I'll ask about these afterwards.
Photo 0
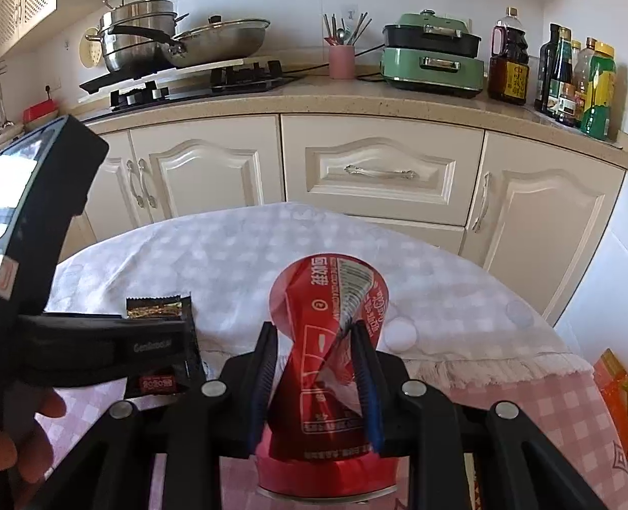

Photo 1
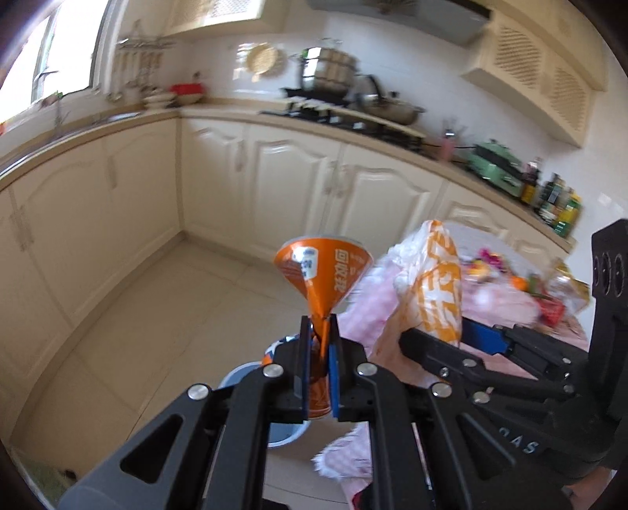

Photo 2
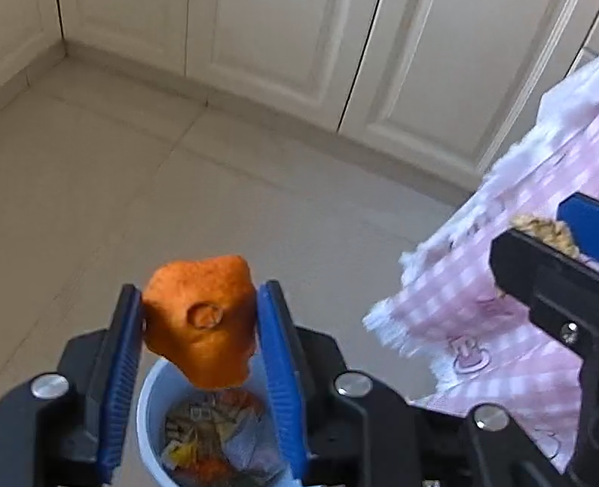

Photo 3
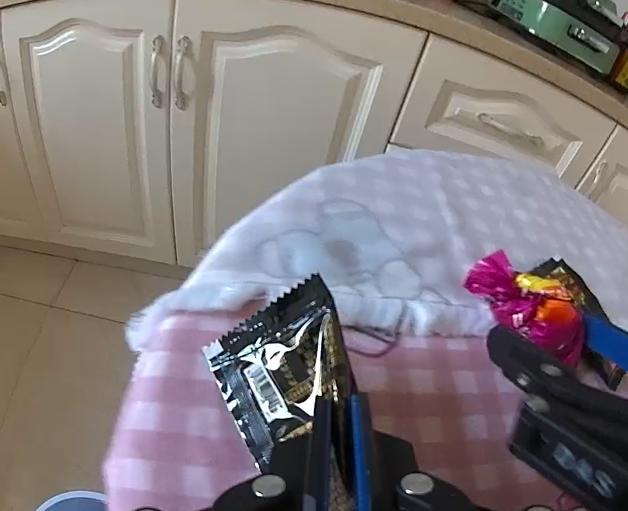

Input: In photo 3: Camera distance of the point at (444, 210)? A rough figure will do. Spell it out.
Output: twenty-seven centimetres
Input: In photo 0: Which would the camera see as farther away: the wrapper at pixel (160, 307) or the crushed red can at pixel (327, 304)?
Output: the wrapper
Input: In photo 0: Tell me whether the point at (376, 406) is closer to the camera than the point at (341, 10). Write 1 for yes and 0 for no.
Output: 1
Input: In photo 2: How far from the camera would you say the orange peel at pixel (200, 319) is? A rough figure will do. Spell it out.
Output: twelve centimetres
